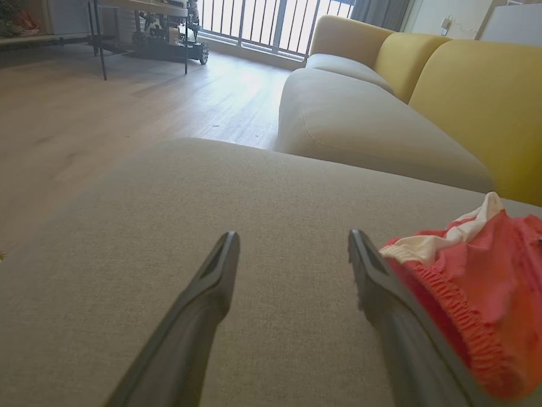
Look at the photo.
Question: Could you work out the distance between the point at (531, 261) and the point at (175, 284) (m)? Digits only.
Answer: 0.315

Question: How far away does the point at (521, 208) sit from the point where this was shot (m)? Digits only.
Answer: 0.433

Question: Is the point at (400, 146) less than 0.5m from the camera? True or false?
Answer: False.

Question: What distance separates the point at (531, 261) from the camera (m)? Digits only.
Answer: 0.233

